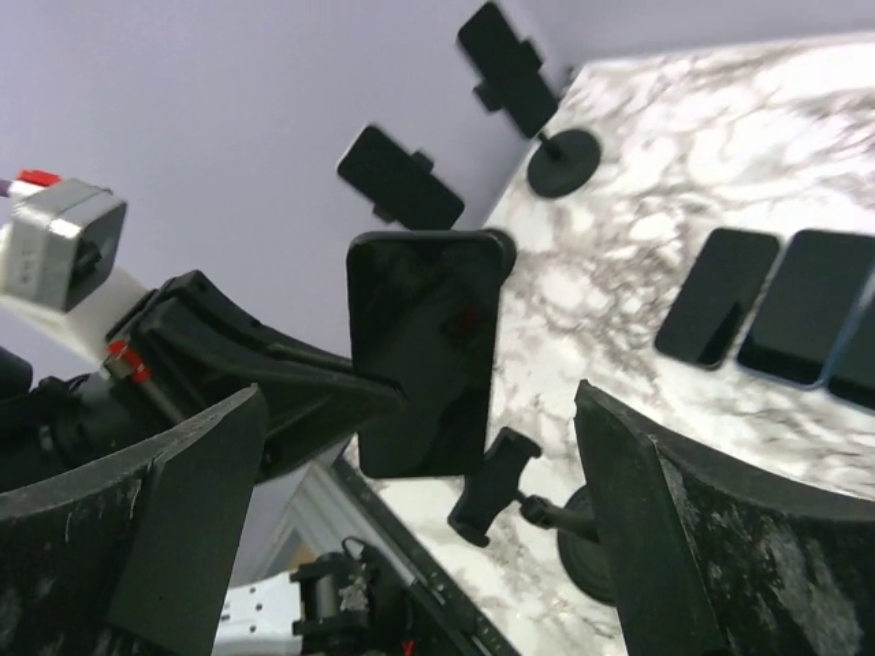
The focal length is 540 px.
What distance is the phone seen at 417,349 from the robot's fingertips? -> About 116 mm
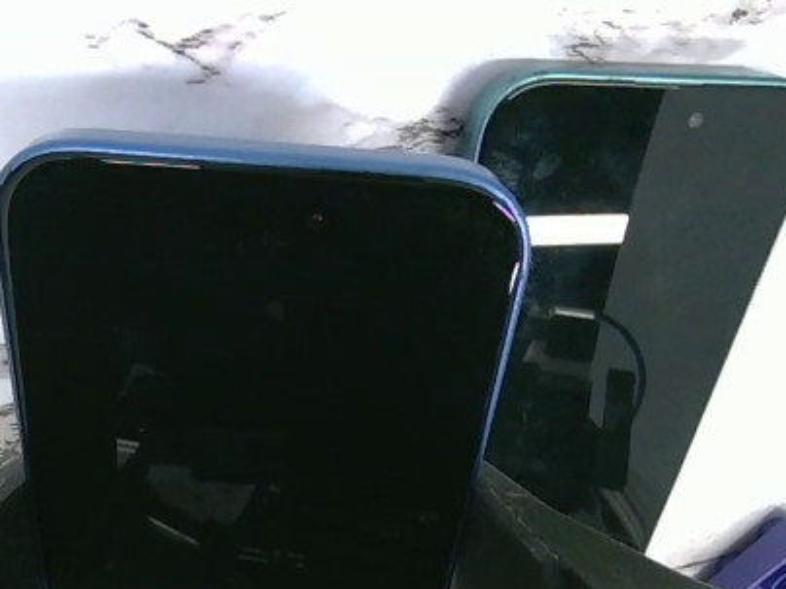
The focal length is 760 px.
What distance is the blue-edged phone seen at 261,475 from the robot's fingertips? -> About 26 mm
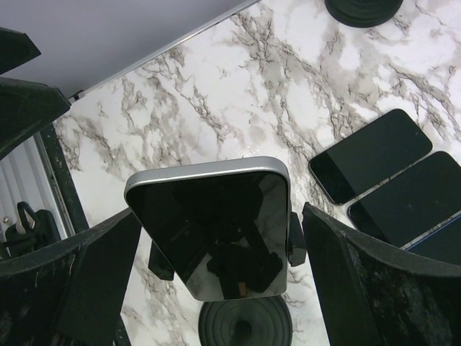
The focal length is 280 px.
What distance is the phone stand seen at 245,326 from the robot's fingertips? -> About 233 mm
